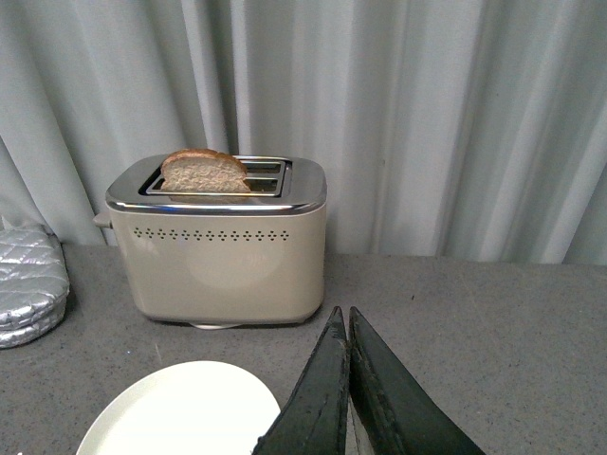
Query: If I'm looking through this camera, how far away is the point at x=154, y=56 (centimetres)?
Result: ~50.1cm
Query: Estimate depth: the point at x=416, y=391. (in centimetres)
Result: ~6.9cm
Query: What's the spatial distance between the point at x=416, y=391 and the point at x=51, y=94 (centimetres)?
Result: ~66.1cm
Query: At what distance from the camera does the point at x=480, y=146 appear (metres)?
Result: ~0.575m
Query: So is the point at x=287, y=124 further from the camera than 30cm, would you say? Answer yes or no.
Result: yes
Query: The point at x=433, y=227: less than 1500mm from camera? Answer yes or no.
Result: yes
